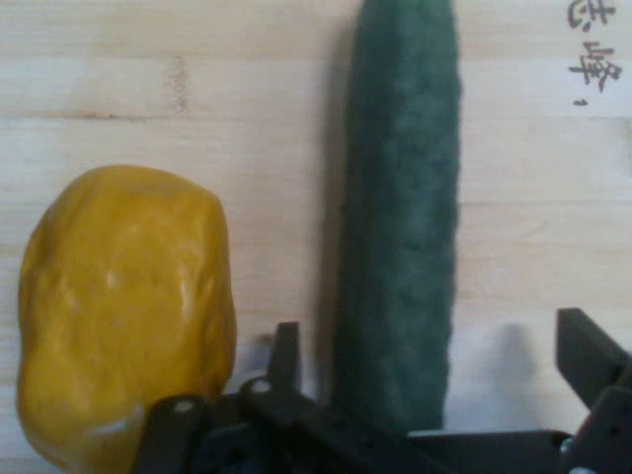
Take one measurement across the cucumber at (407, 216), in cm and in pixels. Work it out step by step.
True span ≈ 3.7 cm
Opposite edges: (343, 213), (457, 219)
Span in pixels = √((457 − 343)² + (219 − 213)²) = 114 px
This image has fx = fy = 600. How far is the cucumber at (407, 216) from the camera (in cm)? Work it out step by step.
Distance = focal length × true span ÷ span in pixels = 600 × 3.7 ÷ 114 = 19.5 cm
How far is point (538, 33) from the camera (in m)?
0.230
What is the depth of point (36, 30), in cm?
22.2
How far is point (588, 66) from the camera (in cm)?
22.8
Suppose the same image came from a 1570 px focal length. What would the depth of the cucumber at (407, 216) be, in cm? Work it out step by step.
Distance = focal length × true span ÷ span in pixels = 1570 × 3.7 ÷ 114 = 51.0 cm
